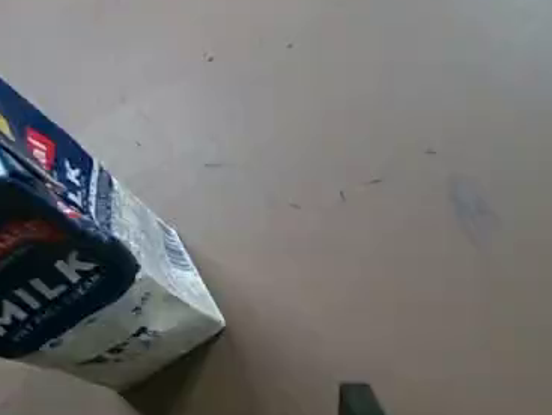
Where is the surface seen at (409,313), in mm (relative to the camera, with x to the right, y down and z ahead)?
(68, 54, 313)

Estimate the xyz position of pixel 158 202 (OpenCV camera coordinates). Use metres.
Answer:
(-0.076, -0.003, 0.368)

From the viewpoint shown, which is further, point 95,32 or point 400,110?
point 95,32

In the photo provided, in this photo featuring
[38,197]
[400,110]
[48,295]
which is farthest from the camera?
[400,110]

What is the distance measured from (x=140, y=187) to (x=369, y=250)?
0.151m

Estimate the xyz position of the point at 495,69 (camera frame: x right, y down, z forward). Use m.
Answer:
(0.130, -0.083, 0.362)

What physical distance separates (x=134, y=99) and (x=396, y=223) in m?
0.201

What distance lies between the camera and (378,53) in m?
0.383

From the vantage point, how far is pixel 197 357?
324 millimetres

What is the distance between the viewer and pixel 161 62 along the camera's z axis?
41.7cm

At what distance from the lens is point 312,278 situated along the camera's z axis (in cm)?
33.0

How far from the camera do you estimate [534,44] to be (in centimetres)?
36.4

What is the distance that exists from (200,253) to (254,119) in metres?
0.096

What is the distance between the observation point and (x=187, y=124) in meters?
0.389

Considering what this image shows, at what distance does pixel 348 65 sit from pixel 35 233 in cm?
26.2

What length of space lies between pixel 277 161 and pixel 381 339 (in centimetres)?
12.2

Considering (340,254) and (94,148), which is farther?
(94,148)

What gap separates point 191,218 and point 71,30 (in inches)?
8.19

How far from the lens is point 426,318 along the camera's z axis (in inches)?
12.24

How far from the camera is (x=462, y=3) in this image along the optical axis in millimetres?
387

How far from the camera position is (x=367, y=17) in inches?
15.62

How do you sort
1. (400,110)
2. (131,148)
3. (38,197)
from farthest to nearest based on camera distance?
(131,148), (400,110), (38,197)

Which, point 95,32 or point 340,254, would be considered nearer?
point 340,254
